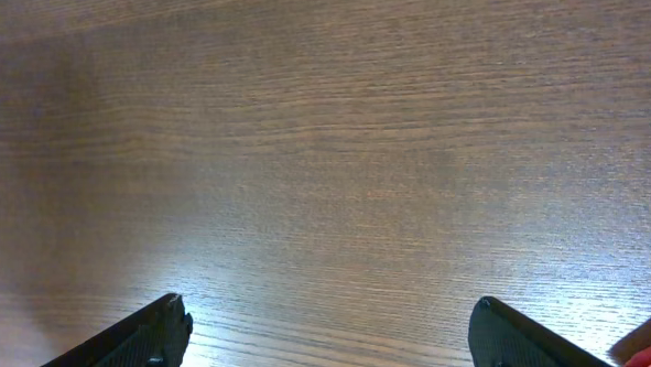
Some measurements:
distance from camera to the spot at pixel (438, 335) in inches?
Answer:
Approx. 9.8 inches.
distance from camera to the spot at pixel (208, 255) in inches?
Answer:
Approx. 11.5 inches.
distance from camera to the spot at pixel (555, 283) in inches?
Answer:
Approx. 8.7 inches.
